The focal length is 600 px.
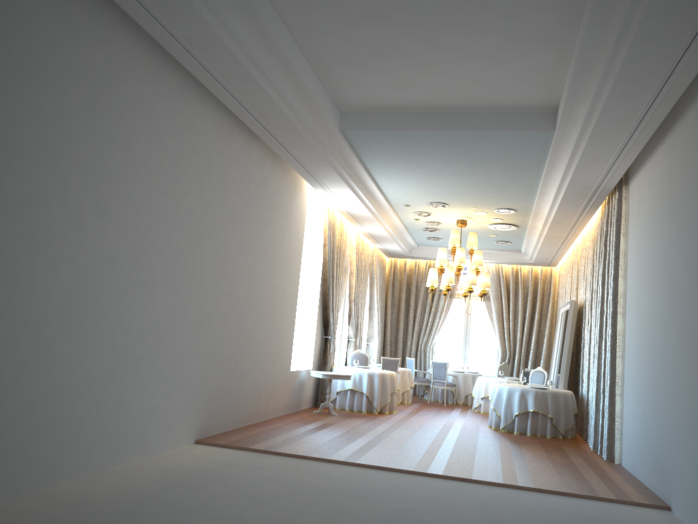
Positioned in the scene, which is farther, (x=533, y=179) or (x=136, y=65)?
(x=533, y=179)

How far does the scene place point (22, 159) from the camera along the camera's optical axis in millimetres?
4537

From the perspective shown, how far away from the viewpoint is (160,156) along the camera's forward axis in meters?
6.37

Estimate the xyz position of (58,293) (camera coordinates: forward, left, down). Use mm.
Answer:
(5003, 2400, 257)

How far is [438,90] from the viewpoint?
750 cm

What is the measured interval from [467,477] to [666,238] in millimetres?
3562

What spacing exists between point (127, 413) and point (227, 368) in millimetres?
2292

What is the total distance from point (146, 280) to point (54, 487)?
2.10 meters

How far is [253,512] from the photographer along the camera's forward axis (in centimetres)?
483

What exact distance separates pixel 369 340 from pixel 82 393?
40.8 ft

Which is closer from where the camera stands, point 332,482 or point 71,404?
point 71,404

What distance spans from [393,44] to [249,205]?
131 inches

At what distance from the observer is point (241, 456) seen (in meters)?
6.96

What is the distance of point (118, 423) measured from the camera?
5911 millimetres

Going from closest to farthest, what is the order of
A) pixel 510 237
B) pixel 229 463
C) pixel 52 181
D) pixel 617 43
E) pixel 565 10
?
pixel 52 181, pixel 617 43, pixel 565 10, pixel 229 463, pixel 510 237

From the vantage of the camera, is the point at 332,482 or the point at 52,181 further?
the point at 332,482

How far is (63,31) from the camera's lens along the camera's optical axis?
4877mm

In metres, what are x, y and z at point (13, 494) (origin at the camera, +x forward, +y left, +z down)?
(4.64, 2.58, 1.78)

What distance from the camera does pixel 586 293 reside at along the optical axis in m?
12.0

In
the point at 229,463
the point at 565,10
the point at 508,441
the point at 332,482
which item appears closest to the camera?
the point at 565,10

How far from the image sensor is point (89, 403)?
5.47 meters

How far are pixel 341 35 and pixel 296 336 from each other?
285 inches

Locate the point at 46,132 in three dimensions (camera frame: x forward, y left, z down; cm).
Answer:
(476, 239, -102)
